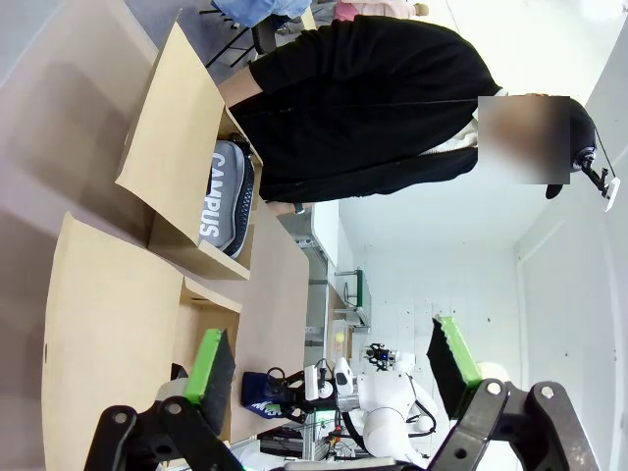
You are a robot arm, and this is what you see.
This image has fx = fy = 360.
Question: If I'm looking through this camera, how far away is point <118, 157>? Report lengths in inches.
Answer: Somewhere near 16.1 inches.

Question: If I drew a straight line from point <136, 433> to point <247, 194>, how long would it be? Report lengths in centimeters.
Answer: 55.5 centimeters or so.

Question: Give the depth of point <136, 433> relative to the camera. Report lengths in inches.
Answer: Roughly 3.2 inches.

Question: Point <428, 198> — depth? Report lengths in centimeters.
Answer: It's 325.3 centimeters away.

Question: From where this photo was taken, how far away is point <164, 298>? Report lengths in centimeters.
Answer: 37.0 centimeters from the camera.

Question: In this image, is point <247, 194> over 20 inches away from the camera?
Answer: yes

